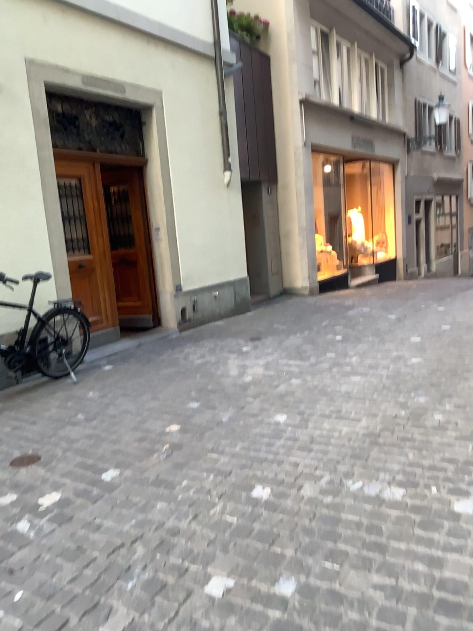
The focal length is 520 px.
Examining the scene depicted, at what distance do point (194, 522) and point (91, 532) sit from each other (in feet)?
1.59

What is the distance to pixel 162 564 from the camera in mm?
2152

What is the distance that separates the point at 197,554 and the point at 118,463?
1.10 m

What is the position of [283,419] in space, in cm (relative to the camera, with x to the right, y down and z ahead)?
(33, 77, 364)

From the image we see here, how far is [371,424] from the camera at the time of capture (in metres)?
3.38

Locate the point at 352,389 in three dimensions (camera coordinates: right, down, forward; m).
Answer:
(0.92, 0.64, 4.14)

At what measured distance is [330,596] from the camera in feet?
6.11

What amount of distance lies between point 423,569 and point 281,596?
1.78 ft

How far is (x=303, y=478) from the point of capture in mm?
2752

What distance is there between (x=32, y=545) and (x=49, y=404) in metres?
1.99

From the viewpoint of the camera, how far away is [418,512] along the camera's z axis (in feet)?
7.58

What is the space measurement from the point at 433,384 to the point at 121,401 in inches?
96.6

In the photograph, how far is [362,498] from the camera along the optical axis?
98.0 inches

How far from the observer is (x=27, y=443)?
352cm

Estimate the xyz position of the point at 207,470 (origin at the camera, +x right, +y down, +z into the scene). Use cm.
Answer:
(-16, 92, 296)

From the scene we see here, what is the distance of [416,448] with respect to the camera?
293 cm

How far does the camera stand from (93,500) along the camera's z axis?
108 inches
